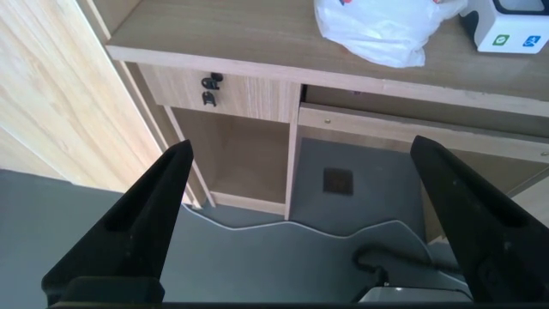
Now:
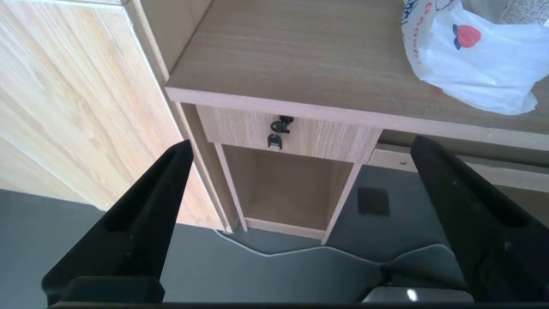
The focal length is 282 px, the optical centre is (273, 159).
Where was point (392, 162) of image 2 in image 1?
[318, 121]
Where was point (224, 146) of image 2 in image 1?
[173, 109]
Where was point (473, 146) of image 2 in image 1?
[386, 104]
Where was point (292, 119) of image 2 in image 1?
[222, 77]
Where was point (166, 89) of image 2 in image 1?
[108, 48]
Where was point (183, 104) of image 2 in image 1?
[127, 63]
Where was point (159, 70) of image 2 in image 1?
[100, 29]
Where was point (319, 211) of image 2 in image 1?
[281, 186]
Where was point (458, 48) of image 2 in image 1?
[343, 4]
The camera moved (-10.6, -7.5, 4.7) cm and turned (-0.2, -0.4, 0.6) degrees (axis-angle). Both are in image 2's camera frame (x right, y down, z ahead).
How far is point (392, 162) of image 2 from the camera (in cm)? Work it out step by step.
In image 1: (318, 121)
Lens distortion: small
Without the rotation = (318, 121) rotated by (0.2, 0.4, -0.6) degrees = (320, 119)
Shift in x = 320 - 392 = -72 px
Pixels from centre = 320 - 273 = 47 px
Depth = (focal length * move right - pixels from centre * move ahead) / shift = (282 * (-10.6) - 47 * 4.7) / (-72) = (-2989.2 - 220.9) / (-72) = -3210.1 / (-72) = 44.6 cm
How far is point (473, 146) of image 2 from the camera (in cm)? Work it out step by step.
In image 1: (386, 104)
Lens distortion: small
Without the rotation = (386, 104) rotated by (0.2, 0.4, -0.6) degrees = (388, 102)
Shift in x = 388 - 473 = -85 px
Pixels from centre = 388 - 273 = 115 px
Depth = (focal length * move right - pixels from centre * move ahead) / shift = (282 * (-10.6) - 115 * 4.7) / (-85) = (-2989.2 - 540.5) / (-85) = -3529.7 / (-85) = 41.5 cm
